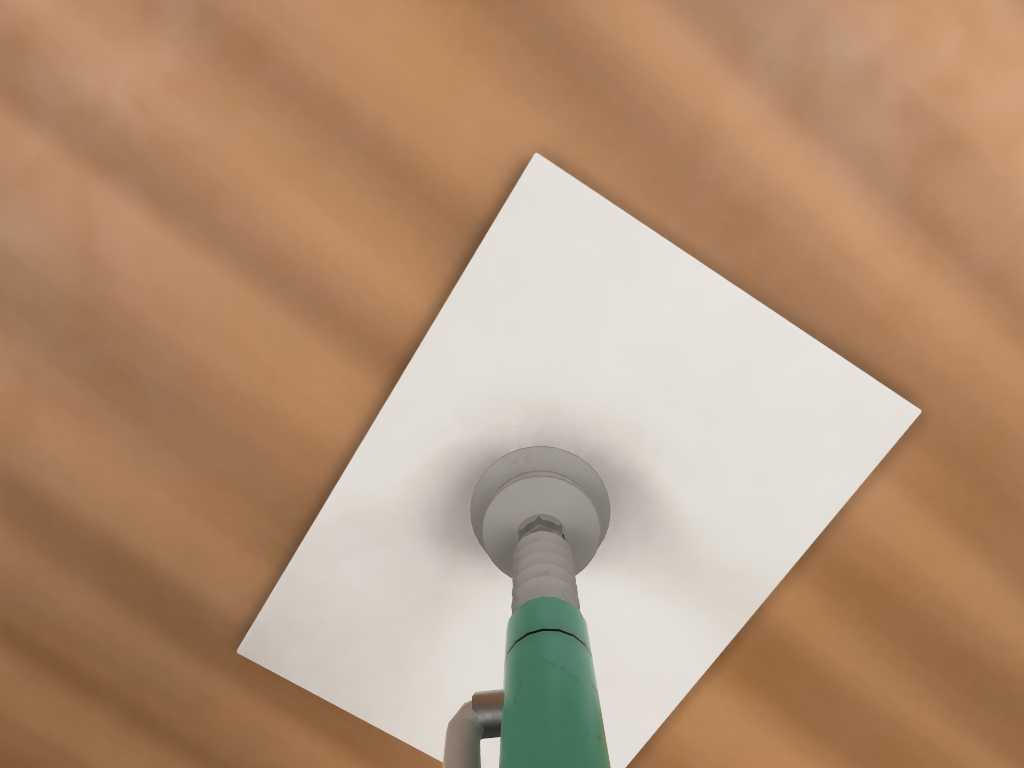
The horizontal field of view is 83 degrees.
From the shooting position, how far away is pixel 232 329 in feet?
0.682

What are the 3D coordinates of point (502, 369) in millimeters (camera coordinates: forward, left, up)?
(201, 3, 5)

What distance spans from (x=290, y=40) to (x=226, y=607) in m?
0.211

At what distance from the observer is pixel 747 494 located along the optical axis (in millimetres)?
209

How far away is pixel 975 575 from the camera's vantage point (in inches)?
8.77

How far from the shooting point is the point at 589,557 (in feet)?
0.569

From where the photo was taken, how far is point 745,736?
0.242 m

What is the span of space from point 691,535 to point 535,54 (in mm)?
174

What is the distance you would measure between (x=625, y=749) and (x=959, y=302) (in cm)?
21.0

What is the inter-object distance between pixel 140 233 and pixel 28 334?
0.058 meters

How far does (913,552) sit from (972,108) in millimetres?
157

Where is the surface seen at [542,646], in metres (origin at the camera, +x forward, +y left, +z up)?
(0.109, -0.006, -0.049)

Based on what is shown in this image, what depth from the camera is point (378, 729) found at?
0.245 meters

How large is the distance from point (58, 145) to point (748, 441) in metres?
0.257

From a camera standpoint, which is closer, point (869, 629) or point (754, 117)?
point (754, 117)

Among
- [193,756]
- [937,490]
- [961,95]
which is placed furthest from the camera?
[193,756]

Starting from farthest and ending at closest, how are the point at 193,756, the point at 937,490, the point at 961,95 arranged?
the point at 193,756 → the point at 937,490 → the point at 961,95

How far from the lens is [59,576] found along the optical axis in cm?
23.2

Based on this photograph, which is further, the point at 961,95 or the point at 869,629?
the point at 869,629

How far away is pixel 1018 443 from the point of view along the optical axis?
21.1 centimetres

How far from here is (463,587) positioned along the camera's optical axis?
220 mm

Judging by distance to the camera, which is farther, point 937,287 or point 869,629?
point 869,629

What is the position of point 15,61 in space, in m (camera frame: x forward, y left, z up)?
(0.189, 0.163, 0.106)
